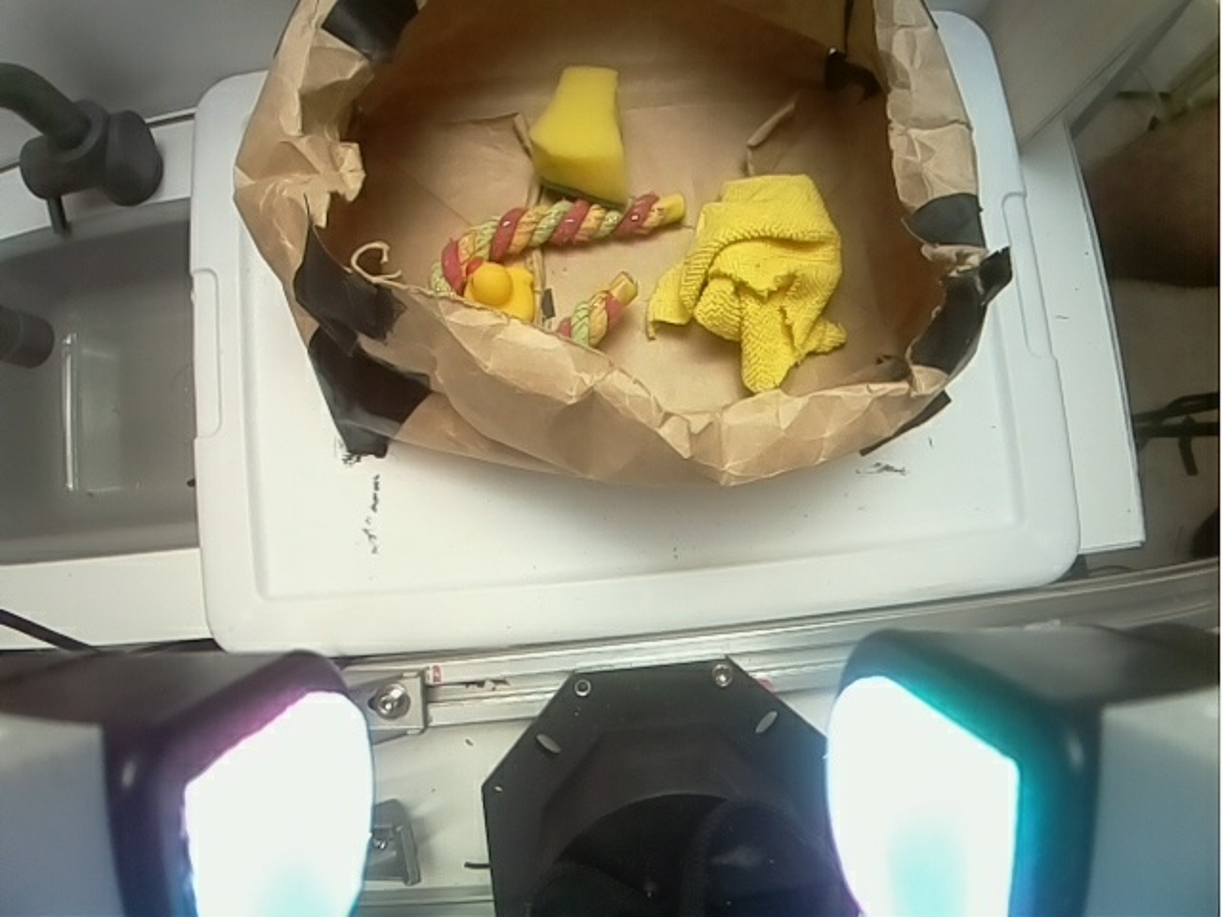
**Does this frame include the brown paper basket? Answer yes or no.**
Yes.

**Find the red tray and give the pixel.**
Can't see any red tray.

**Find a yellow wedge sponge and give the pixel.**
x=583, y=134

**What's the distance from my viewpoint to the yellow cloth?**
25.6 cm.

